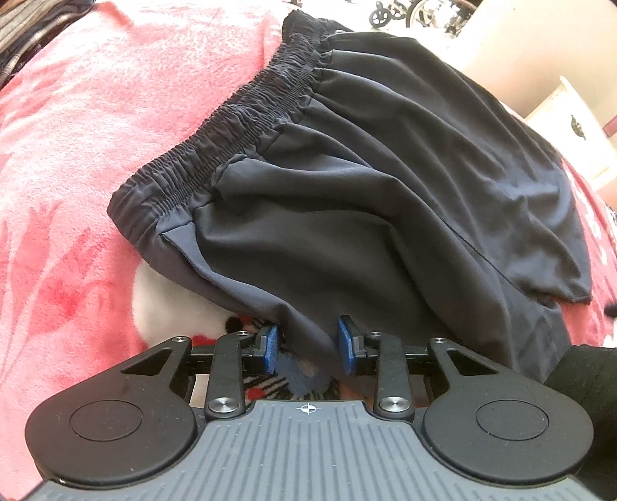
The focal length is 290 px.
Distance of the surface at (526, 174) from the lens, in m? Around 0.269 metres
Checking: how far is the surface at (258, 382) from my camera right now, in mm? Around 131 millimetres
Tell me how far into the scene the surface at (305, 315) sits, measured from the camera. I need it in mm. Around 138 millimetres
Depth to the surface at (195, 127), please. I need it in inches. Around 7.1 inches
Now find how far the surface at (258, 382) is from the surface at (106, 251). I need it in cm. Around 11.3 centimetres
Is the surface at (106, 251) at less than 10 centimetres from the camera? No
